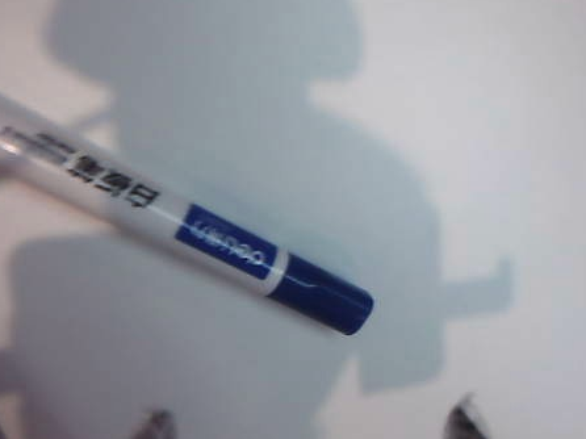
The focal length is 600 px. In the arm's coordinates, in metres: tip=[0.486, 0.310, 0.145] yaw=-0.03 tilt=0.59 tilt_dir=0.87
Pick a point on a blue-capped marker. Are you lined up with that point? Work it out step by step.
Blue-capped marker: pixel (167, 210)
Where the gripper would land: (233, 284)
Error right in the picture ≈ -0.018 m
Error up in the picture ≈ 0.022 m
Picture right, in the arm's axes = (cos(yaw), sin(yaw)) = (cos(-0.03), sin(-0.03)) = (1.000, -0.030)
Picture up, in the arm's axes = (-sin(yaw), cos(yaw)) = (0.030, 1.000)
Move = error right × picture right + error up × picture up = -0.018 × (1.000, -0.030) + 0.022 × (0.030, 1.000) = (-0.017, 0.023) m
Target = tip + move = (0.486, 0.310) + (-0.017, 0.023) = (0.469, 0.333) m
Distance to move = √((-0.017)² + 0.023²) = 0.029 m
Lined up (within 0.02 m)? 0.029 ≥ 0.02, so no
